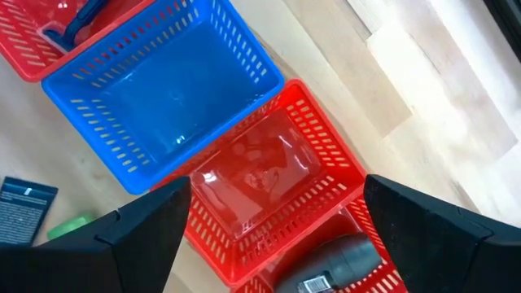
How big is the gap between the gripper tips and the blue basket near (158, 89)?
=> approximately 0.199 meters
